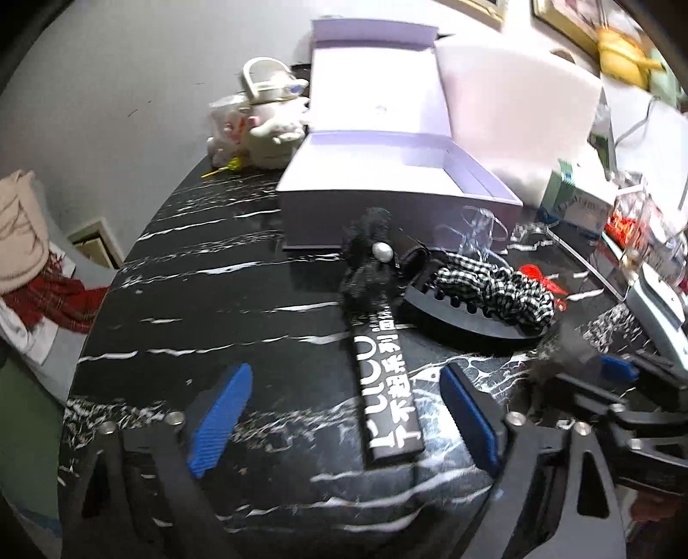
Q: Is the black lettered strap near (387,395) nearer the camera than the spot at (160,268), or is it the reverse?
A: The black lettered strap near (387,395).
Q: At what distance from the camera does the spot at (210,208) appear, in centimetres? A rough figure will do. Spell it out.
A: Thirty-one centimetres.
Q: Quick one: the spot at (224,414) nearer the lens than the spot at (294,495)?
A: Yes.
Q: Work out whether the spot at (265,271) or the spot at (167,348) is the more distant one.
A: The spot at (265,271).
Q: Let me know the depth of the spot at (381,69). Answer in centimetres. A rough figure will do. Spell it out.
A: Thirty-two centimetres.
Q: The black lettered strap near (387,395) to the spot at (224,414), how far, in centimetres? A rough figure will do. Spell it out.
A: Eight centimetres.
